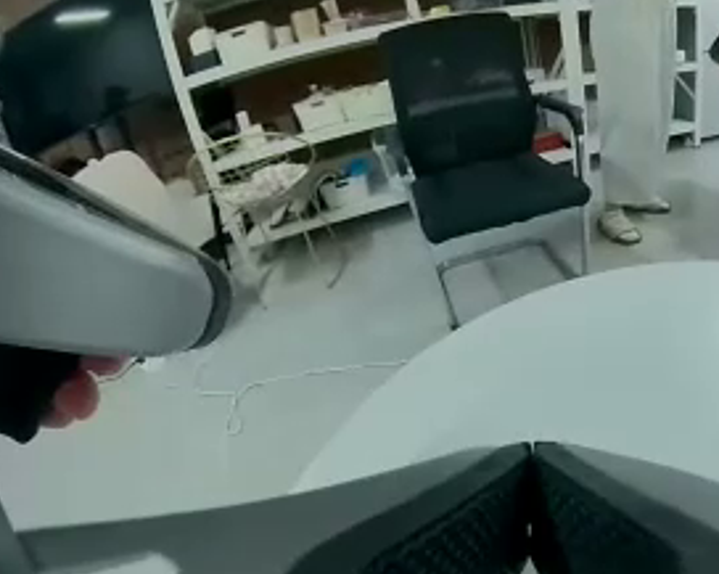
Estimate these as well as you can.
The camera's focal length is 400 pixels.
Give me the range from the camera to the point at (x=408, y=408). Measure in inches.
Maybe 10.6 in.

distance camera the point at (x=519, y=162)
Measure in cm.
Depth: 124.9 cm.

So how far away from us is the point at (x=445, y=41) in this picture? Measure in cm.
Roughly 124.5 cm.

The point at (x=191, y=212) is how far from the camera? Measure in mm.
About 2606 mm from the camera.

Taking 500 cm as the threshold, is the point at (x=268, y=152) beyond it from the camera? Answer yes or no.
No

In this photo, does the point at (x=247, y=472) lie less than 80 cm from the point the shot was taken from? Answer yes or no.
No

